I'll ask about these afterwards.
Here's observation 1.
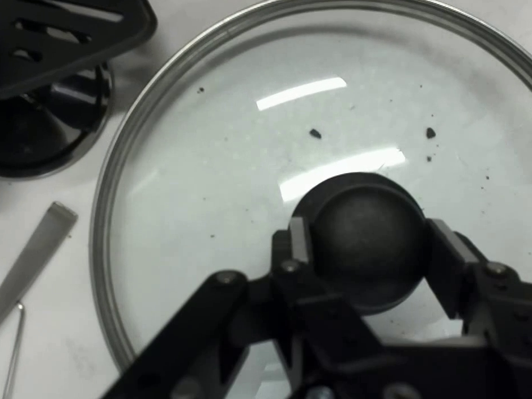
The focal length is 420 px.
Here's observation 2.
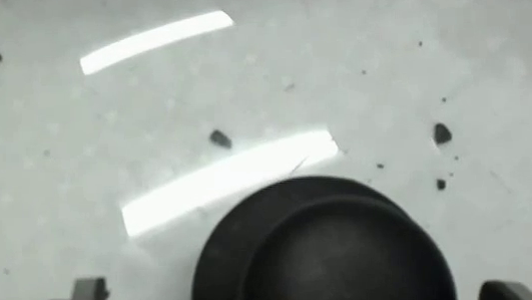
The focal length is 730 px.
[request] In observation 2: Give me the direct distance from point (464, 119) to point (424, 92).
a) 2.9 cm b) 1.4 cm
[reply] b
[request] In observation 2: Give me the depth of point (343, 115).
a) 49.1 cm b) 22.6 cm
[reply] b
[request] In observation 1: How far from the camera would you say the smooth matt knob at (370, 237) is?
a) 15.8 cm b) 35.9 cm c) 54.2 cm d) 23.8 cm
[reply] a
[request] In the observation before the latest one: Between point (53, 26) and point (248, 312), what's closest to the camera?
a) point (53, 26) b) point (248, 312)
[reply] b
